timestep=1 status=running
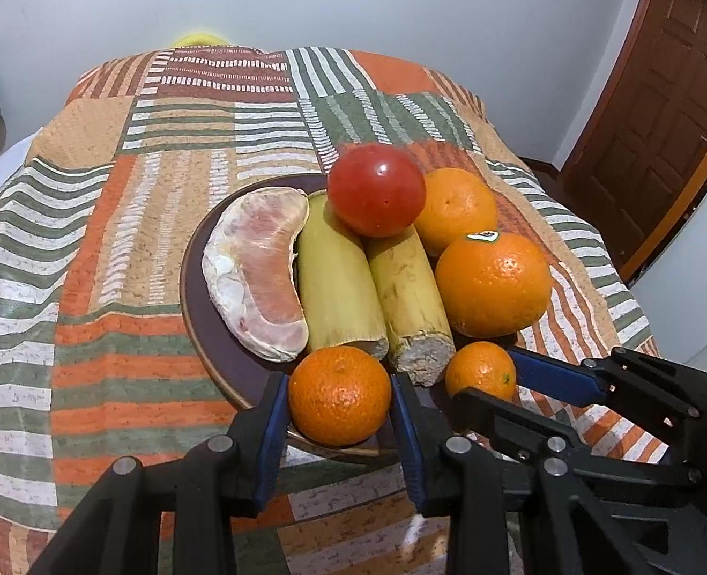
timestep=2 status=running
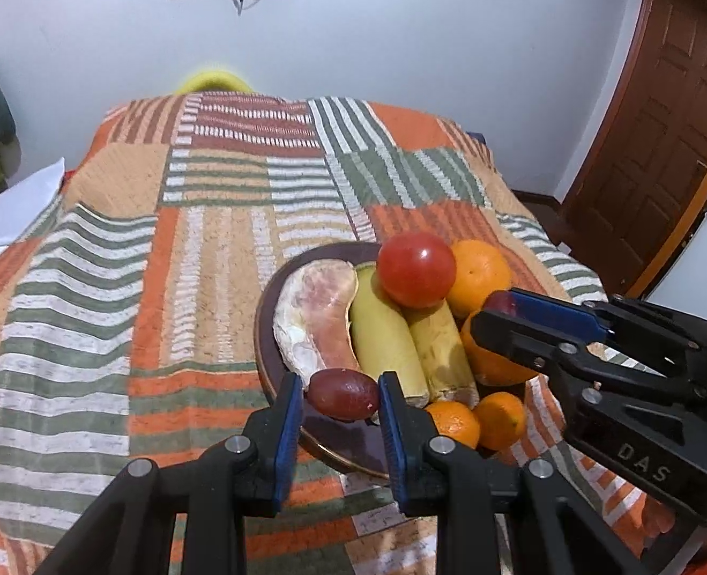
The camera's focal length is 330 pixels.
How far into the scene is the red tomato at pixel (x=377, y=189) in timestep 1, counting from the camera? 146 millimeters.
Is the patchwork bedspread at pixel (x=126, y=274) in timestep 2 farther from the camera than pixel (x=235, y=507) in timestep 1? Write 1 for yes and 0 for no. 1
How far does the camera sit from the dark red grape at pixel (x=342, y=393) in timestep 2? 110 millimeters.
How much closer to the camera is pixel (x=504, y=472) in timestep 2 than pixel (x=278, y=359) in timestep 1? 61 millimeters.
